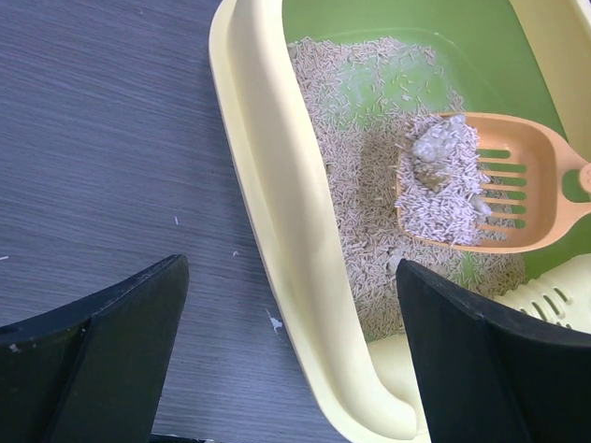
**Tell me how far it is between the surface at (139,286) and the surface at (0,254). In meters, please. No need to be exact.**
About 0.25m.

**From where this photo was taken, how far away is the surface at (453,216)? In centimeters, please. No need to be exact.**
About 28cm.

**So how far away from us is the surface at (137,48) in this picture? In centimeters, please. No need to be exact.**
About 32cm.

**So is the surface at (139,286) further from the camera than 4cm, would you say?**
Yes.

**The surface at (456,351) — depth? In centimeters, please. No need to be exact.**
About 9cm.

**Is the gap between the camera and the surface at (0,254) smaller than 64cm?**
Yes.

